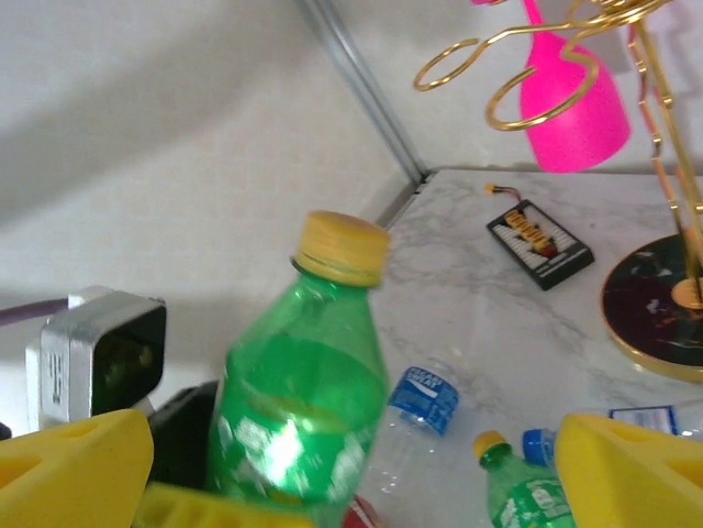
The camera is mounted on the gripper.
Would the yellow cap at (343,250) make it through a 6 centimeters-wide passage?
Yes
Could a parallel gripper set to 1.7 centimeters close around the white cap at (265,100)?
Not in the image
